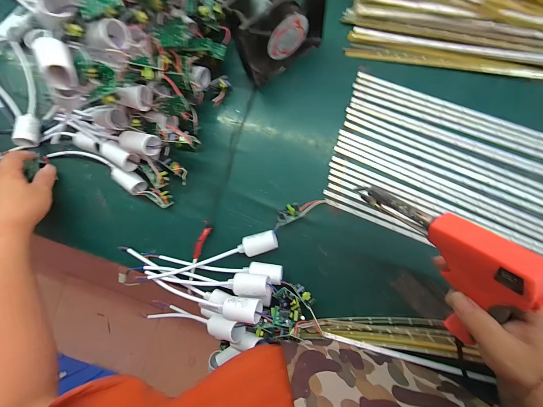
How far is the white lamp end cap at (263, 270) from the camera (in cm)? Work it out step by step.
Opposite edges: (248, 270), (282, 275)
True size: about 4.8 cm
Size in the image = sqrt((282 - 248)^2 + (275 - 270)^2) = 34 px
Focal length: about 260 px
Depth = focal length * true size / size in the image = 260 * 4.8 / 34 = 36.7 cm
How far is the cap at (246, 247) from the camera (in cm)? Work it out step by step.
Opposite edges: (147, 277), (277, 240)
True size: about 19.2 cm
Size in the image = sqrt((277 - 147)^2 + (277 - 240)^2) = 135 px
Depth = focal length * true size / size in the image = 260 * 19.2 / 135 = 37.0 cm
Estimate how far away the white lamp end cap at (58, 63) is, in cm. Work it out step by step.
Opposite edges: (45, 36), (65, 90)
True size: about 5.8 cm
Size in the image = sqrt((65 - 45)^2 + (90 - 36)^2) = 58 px
Depth = focal length * true size / size in the image = 260 * 5.8 / 58 = 26.0 cm
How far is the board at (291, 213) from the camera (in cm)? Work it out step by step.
Opposite edges: (276, 223), (303, 210)
True size: about 4.1 cm
Size in the image = sqrt((303 - 276)^2 + (223 - 210)^2) = 30 px
Depth = focal length * true size / size in the image = 260 * 4.1 / 30 = 35.5 cm
